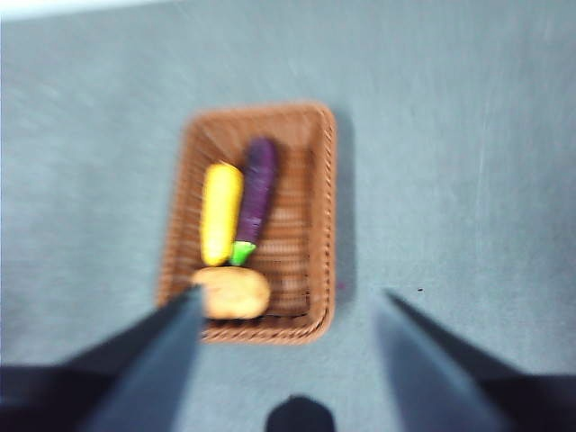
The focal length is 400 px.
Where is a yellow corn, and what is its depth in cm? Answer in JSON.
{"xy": [222, 180], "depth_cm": 49.3}
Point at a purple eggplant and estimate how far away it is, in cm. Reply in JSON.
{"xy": [261, 168], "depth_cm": 49.8}
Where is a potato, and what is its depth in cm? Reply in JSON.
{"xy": [237, 292], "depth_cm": 43.9}
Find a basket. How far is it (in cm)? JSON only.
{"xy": [292, 256], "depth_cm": 49.3}
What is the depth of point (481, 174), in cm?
50.2
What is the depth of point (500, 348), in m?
0.421
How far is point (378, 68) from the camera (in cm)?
59.5
